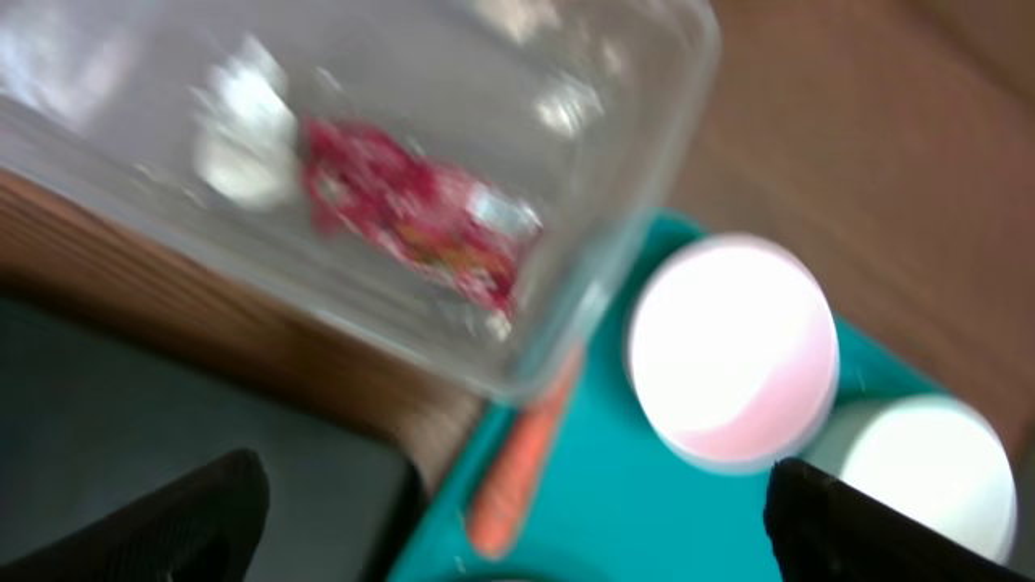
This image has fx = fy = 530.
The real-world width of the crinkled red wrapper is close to 52 millimetres.
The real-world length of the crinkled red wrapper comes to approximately 118 millimetres.
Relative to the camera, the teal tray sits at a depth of 319 millimetres.
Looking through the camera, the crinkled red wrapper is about 266 millimetres away.
